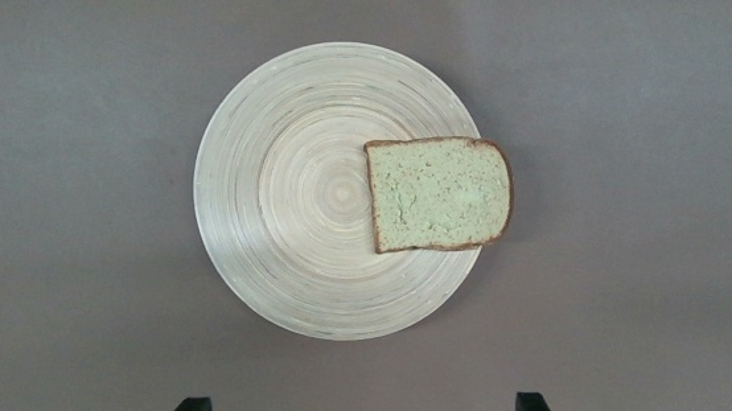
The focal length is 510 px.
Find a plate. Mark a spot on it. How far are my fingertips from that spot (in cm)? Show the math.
Where the fingertips would meet: pixel (367, 404), depth ≈ 16.4 cm
Plate: pixel (278, 206), depth ≈ 54.7 cm
Forward = object depth - fingertip depth = 54.7 - 16.4 = 38.3 cm
Right of the fingertips ≈ -11.9 cm
Down from the fingertips ≈ -6.6 cm
Distance = √(forward² + right² + down²) = √(38.3² + (-11.9)² + (-6.6)²) = 40.6 cm
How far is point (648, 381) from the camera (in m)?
0.560
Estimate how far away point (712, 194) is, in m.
0.536
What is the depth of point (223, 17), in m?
0.537
